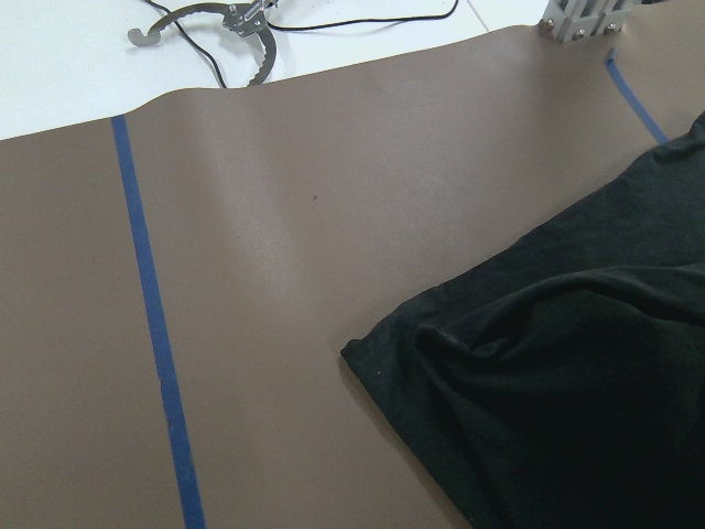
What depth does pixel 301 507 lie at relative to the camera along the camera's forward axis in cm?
27.4

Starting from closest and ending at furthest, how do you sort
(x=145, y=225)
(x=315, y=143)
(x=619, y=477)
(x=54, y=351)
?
(x=619, y=477) < (x=54, y=351) < (x=145, y=225) < (x=315, y=143)

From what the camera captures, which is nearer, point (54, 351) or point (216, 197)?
point (54, 351)

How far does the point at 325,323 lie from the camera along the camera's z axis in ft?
1.06

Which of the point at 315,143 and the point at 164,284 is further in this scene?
the point at 315,143

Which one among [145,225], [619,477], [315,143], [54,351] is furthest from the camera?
[315,143]

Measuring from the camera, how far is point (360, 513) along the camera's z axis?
274 millimetres

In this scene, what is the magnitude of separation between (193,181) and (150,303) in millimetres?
95

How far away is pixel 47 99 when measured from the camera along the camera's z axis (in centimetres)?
52.8

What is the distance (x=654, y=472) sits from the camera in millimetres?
266

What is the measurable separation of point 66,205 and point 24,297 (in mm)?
69

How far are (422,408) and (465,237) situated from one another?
124mm

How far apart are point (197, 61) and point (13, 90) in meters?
0.19

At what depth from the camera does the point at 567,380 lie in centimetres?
27.1

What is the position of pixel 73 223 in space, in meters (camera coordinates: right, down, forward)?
(-0.189, -0.030, 0.346)

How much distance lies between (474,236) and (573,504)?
6.81 inches

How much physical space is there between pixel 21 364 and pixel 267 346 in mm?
144

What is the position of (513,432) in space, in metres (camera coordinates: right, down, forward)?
(0.090, 0.093, 0.288)

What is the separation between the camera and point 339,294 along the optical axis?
1.088 ft

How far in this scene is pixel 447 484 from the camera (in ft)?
0.92

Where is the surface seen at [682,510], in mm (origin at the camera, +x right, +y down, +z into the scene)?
(174, 129, 268)

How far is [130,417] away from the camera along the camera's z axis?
29.1 cm

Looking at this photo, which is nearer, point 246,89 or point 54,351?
point 54,351
